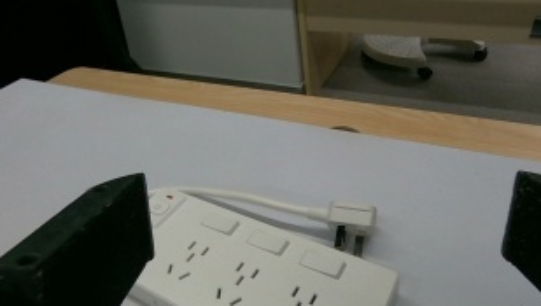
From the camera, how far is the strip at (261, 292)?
Roughly 24.3 cm.
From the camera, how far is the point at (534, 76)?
Roughly 164.3 cm.
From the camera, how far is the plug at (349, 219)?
Roughly 27.4 cm.
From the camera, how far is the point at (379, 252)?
Roughly 28.3 cm.
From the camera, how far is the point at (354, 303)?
Roughly 22.7 cm.
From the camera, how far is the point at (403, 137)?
Roughly 42.8 cm.
